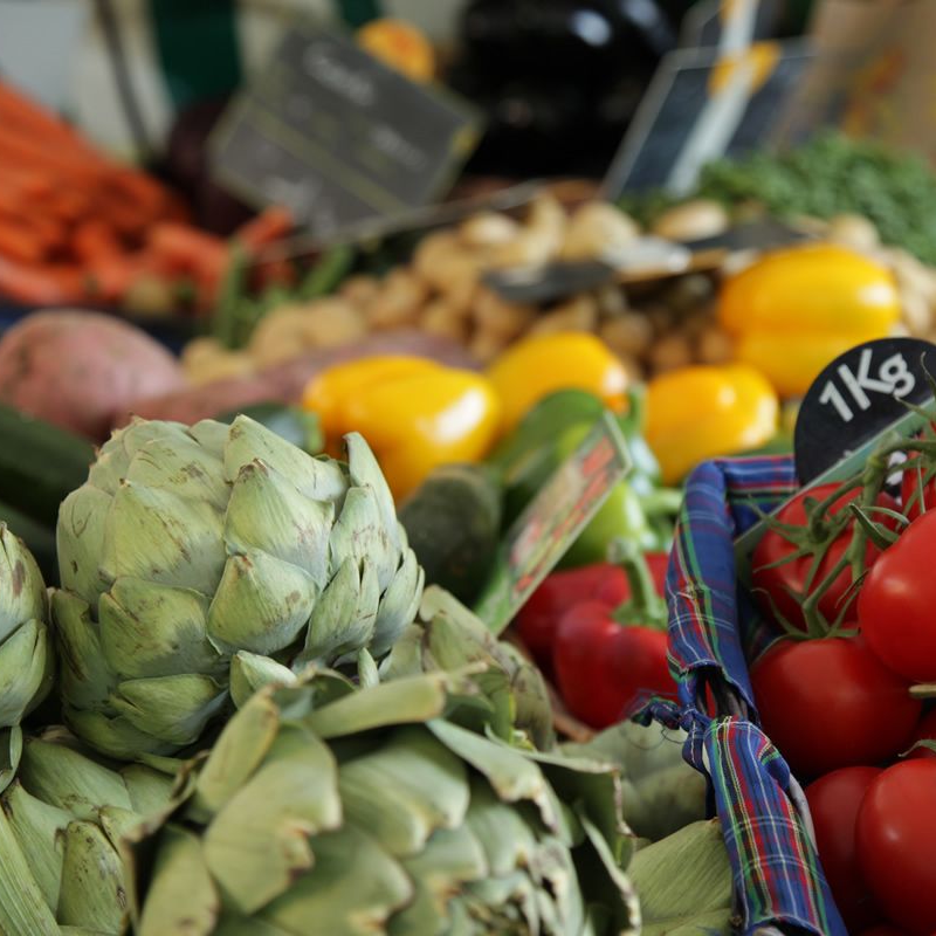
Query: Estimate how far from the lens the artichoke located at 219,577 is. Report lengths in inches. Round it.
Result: 27 in
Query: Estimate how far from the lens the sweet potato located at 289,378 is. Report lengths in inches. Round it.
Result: 43 in
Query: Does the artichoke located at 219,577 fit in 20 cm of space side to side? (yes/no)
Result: yes
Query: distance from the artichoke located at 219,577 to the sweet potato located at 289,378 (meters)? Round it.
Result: 0.43 m
